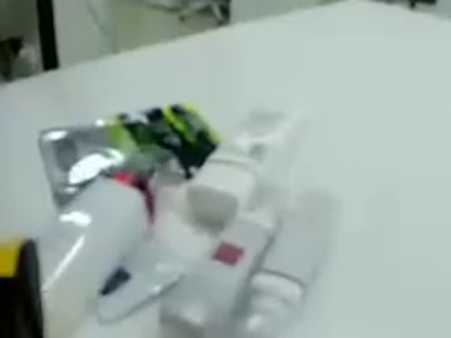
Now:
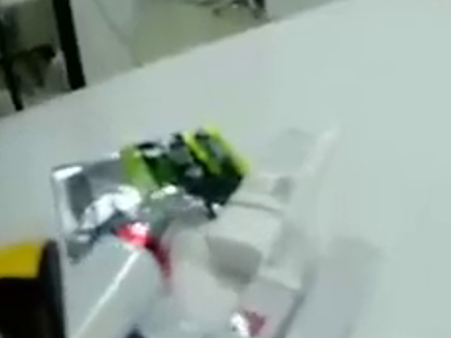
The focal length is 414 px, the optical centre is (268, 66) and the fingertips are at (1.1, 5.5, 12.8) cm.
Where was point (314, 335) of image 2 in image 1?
[287, 265]
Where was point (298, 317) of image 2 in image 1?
[272, 251]
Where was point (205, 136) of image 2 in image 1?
[183, 111]
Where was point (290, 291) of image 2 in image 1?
[265, 230]
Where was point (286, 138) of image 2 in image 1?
[258, 115]
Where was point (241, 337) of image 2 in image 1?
[220, 267]
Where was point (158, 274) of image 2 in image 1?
[144, 219]
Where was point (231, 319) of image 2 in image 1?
[211, 254]
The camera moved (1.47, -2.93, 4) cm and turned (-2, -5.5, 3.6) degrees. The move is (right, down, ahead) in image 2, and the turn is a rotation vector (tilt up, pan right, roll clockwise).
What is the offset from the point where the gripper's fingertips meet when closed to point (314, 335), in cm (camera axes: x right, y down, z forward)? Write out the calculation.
Match in image 1: (287, 265)
Lens distortion: too large to triangulate
Depth by eye: about 16.4 cm
Right of the camera: about 2.2 cm
Down from the camera: about 12.7 cm
Offset = (right, down, depth) - fingertips = (2.2, 12.7, 16.4) - (1.1, 5.5, 12.8) = (1.1, 7.2, 3.6) cm
Is that point where the fingertips would close? no
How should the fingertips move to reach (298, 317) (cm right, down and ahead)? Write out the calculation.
Match in image 1: (272, 251)
Lens distortion: too large to triangulate
Depth by eye: about 17.5 cm
Right of the camera: about 1.5 cm
Down from the camera: about 12.3 cm
Offset = (right, down, depth) - fingertips = (1.5, 12.3, 17.5) - (1.1, 5.5, 12.8) = (0.4, 6.8, 4.7) cm
Is that point where the fingertips would close? no
